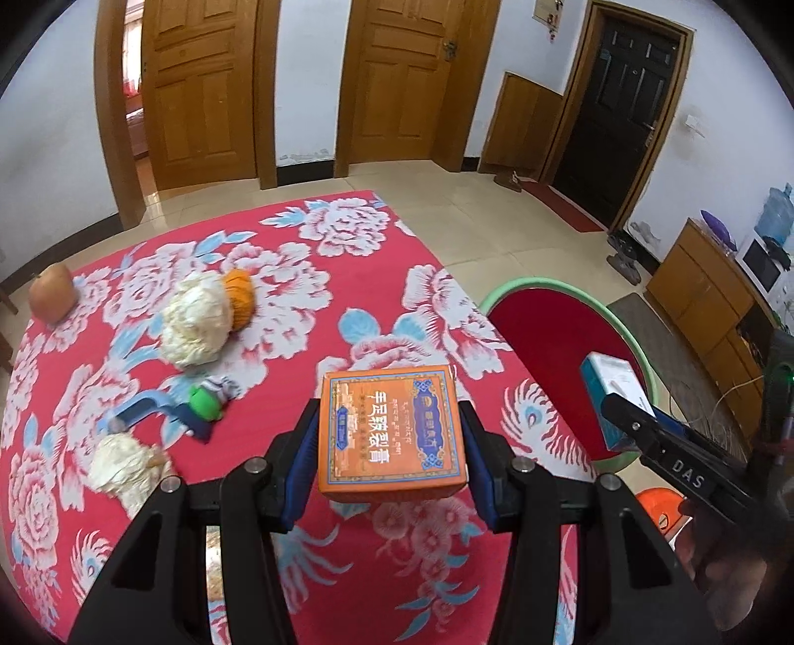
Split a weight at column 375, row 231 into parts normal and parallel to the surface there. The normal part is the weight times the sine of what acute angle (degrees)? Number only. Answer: 90
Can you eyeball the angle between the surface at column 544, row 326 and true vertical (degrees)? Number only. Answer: 2
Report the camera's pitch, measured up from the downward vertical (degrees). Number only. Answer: 43
